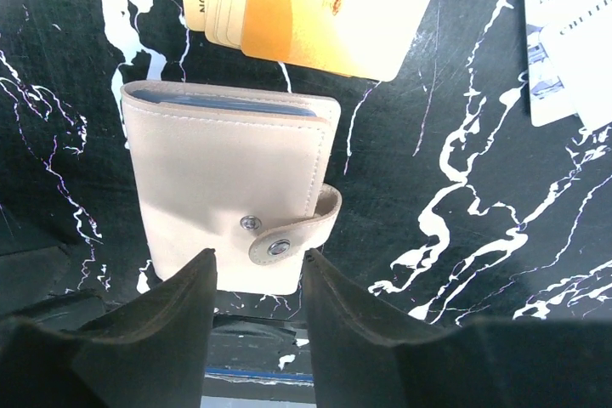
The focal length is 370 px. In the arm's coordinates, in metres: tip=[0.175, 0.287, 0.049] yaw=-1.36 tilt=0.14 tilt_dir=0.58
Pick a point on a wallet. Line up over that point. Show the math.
Wallet: at (231, 144)
Where the gripper would land: (258, 253)
Offset right in the picture ~ -0.010 m
Offset up in the picture ~ 0.044 m
Picture right, in the arm's axes = (cos(yaw), sin(yaw)) = (cos(-1.36), sin(-1.36)) = (0.209, -0.978)
Picture up, in the arm's axes = (-sin(yaw), cos(yaw)) = (0.978, 0.209)
Move = offset right * picture right + offset up * picture up = -0.010 * (0.209, -0.978) + 0.044 * (0.978, 0.209) = (0.041, 0.019) m
New position = tip + move = (0.175, 0.287) + (0.041, 0.019) = (0.216, 0.306) m
Distance to move = sqrt(0.041**2 + 0.019**2) = 0.045 m
Lined up already (within 0.02 m)? 0.045 >= 0.02, so no
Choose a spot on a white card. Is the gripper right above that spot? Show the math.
White card: at (581, 38)
Where the gripper would land: (258, 253)
Offset right in the picture ~ 0.103 m
Offset up in the picture ~ 0.076 m
Picture right, in the arm's axes = (cos(yaw), sin(yaw)) = (cos(-1.36), sin(-1.36)) = (0.209, -0.978)
Picture up, in the arm's axes = (-sin(yaw), cos(yaw)) = (0.978, 0.209)
Move = offset right * picture right + offset up * picture up = 0.103 * (0.209, -0.978) + 0.076 * (0.978, 0.209) = (0.096, -0.085) m
New position = tip + move = (0.175, 0.287) + (0.096, -0.085) = (0.271, 0.202) m
Distance to move = sqrt(0.096**2 + (-0.085)**2) = 0.128 m
Lined up (within 0.02 m)? 0.128 >= 0.02, so no
